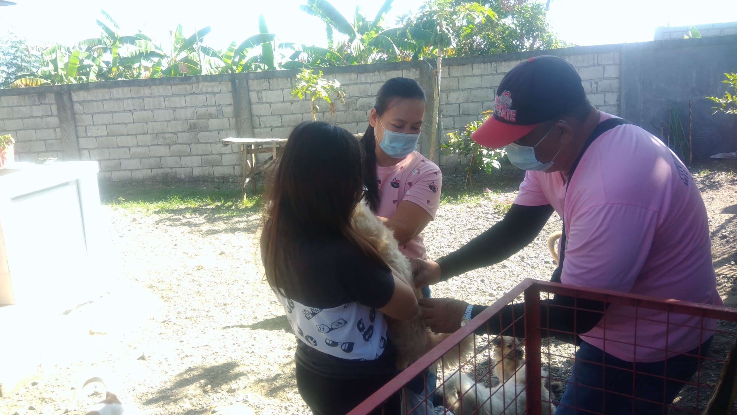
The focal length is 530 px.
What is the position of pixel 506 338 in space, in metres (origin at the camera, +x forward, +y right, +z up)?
(2.84, 0.74, -0.70)

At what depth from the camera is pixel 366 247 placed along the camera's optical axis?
154cm

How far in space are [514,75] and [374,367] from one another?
1012mm

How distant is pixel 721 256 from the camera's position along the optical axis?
5.04 metres

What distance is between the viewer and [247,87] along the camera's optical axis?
32.2 feet

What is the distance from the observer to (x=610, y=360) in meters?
1.64

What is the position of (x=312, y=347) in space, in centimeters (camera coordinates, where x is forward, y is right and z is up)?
(172, -18, -45)

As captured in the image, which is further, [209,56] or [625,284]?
[209,56]

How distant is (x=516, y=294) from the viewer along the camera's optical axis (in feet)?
5.04

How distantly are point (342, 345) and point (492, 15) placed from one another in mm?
9262

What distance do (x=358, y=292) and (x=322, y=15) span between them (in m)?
14.3

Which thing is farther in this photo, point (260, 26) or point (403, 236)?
point (260, 26)

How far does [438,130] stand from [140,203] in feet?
17.4

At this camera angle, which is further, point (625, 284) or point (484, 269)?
point (484, 269)

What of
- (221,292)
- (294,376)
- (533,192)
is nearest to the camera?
(533,192)

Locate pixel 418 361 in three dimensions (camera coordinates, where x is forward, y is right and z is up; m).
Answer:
(1.18, 0.11, -0.34)

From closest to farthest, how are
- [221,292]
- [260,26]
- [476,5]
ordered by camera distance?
[221,292], [476,5], [260,26]

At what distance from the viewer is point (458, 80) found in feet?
30.7

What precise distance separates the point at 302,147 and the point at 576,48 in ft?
28.1

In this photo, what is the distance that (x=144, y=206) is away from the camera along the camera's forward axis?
8.74 m

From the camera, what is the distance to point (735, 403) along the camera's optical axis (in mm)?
2312

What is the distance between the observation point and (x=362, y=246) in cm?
153

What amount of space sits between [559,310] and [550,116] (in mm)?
588
